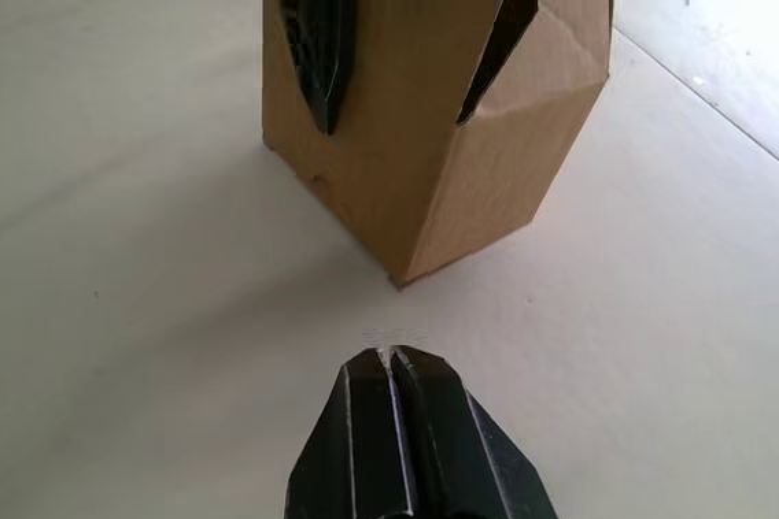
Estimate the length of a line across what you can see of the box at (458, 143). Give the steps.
True size ≈ 11.6 cm
Edges: (264, 143), (572, 143)
Apparent size = 572 − 264 = 308 px
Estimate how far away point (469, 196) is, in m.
0.165
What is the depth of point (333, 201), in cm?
19.9
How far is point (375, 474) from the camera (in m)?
0.064
